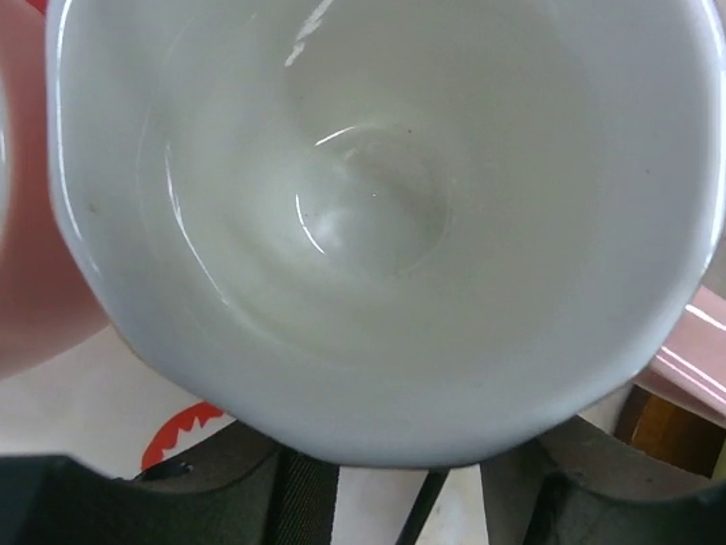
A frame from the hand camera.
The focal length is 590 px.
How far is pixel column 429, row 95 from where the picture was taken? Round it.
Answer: 0.11 m
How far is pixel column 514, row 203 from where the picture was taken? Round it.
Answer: 0.10 m
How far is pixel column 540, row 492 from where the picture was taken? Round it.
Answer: 0.07 m
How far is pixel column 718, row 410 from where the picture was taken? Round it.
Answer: 0.10 m
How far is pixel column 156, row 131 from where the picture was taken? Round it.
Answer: 0.08 m
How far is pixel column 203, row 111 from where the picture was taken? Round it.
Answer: 0.09 m
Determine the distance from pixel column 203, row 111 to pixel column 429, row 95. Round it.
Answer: 0.04 m
